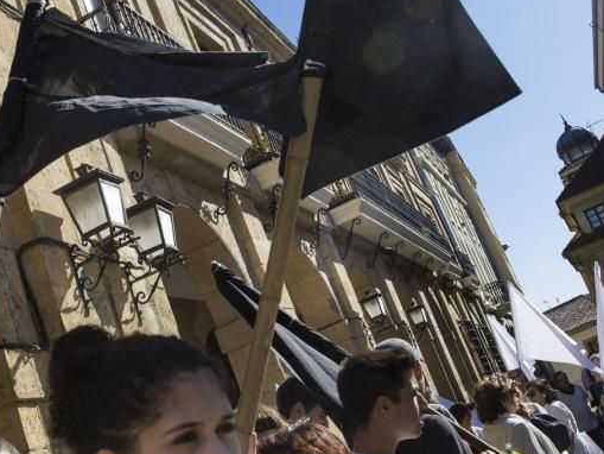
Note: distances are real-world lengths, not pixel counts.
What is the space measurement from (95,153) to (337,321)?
5.73 meters

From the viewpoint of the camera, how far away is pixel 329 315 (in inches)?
467

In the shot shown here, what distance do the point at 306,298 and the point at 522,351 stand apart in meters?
3.33

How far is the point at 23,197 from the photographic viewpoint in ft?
18.9

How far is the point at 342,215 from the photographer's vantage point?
1358 cm

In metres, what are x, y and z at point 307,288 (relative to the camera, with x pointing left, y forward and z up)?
(-0.08, 11.92, -0.90)

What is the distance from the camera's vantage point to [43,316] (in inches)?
214

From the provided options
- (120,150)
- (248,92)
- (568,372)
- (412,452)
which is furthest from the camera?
(568,372)

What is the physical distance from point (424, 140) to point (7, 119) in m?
1.34

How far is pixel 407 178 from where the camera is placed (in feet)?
83.5

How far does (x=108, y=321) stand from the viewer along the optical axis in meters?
6.04

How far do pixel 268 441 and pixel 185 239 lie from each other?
23.6ft

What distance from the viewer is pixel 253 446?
6.36 feet

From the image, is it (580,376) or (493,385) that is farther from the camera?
(580,376)

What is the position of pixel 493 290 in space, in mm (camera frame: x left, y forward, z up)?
(-7409, 32306, -2497)

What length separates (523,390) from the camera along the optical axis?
1118 centimetres

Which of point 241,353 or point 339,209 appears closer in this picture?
point 241,353

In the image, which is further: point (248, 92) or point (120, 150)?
point (120, 150)

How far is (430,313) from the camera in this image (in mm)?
18769

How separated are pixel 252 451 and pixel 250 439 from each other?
29 mm

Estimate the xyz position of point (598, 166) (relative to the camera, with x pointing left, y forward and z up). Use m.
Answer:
(-17.27, 49.21, 3.47)

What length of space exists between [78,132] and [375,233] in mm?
13680

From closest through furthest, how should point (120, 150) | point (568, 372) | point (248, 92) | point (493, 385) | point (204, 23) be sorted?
1. point (248, 92)
2. point (493, 385)
3. point (120, 150)
4. point (204, 23)
5. point (568, 372)
